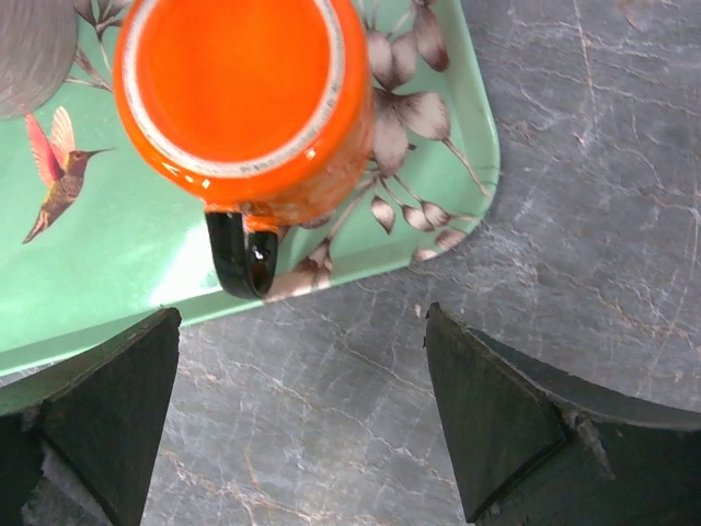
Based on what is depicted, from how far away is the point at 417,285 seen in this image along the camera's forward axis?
0.230 m

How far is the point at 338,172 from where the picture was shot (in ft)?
0.559

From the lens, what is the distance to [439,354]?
0.137 m

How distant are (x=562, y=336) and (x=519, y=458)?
156mm

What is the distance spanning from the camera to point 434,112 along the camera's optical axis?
0.223 metres

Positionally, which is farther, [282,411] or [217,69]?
[282,411]

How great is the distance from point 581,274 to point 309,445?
15.2cm

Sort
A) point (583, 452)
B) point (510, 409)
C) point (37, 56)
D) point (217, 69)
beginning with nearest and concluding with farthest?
point (583, 452)
point (510, 409)
point (217, 69)
point (37, 56)

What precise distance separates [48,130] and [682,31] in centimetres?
30.4

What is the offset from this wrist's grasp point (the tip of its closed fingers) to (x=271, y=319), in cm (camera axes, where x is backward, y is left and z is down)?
(-8.5, 2.4, 1.1)

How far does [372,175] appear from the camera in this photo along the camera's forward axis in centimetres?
22.5

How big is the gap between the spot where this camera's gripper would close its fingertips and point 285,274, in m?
0.081

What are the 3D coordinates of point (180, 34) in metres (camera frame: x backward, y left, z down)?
(-0.143, 0.053, -0.071)

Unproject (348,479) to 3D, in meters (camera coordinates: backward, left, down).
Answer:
(-0.233, 0.001, 0.107)

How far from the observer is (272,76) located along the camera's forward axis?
143 millimetres

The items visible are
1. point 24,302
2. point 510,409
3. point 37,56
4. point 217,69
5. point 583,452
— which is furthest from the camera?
point 24,302

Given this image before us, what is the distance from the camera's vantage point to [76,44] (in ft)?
0.751

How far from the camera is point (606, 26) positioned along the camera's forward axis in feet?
0.734

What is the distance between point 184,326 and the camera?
0.706 feet

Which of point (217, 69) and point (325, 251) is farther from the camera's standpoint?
point (325, 251)

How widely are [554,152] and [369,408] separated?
0.485ft

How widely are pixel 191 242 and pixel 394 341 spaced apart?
4.38 inches

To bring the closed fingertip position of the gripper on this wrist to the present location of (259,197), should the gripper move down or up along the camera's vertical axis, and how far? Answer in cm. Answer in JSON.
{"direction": "up", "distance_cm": 3.8}

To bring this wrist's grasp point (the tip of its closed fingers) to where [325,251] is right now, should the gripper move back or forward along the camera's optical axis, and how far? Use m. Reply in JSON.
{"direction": "forward", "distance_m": 0.079}

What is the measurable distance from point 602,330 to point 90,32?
28.9cm

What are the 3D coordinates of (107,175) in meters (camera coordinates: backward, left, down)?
(-0.230, 0.124, -0.044)

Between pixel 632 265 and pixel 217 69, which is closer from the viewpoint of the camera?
pixel 217 69
